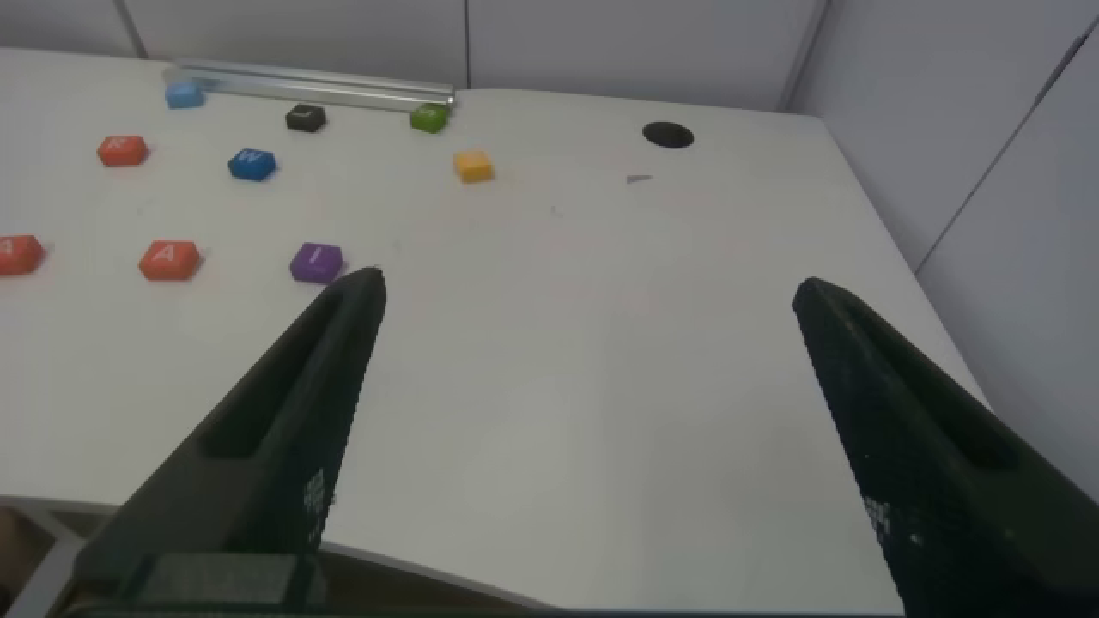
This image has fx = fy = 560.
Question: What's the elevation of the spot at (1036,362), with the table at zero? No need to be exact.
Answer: Roughly 24 mm.

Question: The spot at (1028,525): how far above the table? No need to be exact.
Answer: Roughly 244 mm.

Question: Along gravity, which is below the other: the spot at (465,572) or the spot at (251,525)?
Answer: The spot at (465,572).

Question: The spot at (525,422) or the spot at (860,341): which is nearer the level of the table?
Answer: The spot at (525,422).

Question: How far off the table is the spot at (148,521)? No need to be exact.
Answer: Roughly 232 mm.

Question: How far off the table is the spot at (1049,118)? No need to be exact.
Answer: Roughly 143 mm.

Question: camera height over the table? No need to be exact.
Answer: Roughly 304 mm.

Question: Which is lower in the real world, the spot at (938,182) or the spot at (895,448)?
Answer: The spot at (938,182).

